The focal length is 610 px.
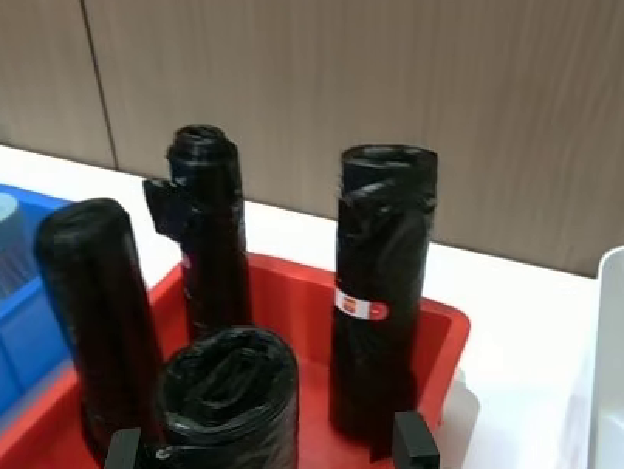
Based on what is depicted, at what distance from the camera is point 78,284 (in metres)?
0.24

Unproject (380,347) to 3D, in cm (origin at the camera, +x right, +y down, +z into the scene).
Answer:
(3.4, 5.7, 31.3)

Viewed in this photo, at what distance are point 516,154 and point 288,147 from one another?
0.18 m

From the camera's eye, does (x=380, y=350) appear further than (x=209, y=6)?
No

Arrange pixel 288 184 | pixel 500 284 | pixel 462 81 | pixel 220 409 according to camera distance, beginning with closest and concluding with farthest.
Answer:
1. pixel 220 409
2. pixel 462 81
3. pixel 500 284
4. pixel 288 184

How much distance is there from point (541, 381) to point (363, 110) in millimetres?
236

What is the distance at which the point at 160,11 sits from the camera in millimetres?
515

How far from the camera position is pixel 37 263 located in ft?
0.78

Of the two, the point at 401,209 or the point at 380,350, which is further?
the point at 380,350

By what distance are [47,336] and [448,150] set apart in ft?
1.05

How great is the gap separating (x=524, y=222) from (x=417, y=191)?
0.765ft

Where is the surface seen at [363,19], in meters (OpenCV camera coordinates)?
(0.036, -0.156, 0.450)

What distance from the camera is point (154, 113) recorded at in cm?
57.5

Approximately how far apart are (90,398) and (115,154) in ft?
1.32

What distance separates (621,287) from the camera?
0.32 metres

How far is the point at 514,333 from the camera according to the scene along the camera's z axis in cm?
43.1

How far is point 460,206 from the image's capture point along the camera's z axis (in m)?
0.50

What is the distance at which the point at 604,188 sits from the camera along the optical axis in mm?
444

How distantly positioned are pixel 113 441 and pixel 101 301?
84 mm

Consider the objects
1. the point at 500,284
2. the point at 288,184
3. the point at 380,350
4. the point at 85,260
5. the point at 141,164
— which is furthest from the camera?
the point at 141,164

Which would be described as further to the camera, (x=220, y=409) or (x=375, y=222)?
(x=375, y=222)

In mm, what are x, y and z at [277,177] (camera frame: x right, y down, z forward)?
(-32, -52, 556)

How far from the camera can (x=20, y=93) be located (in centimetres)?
63.6
